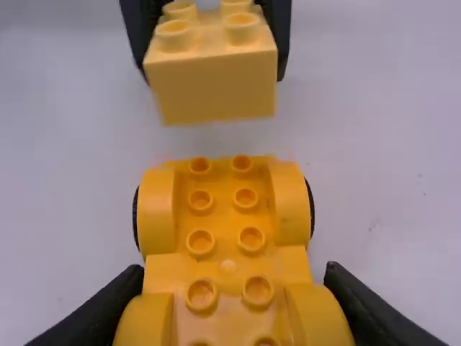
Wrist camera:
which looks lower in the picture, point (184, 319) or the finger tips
point (184, 319)
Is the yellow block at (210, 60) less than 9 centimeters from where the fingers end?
yep
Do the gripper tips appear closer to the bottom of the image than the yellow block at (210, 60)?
yep
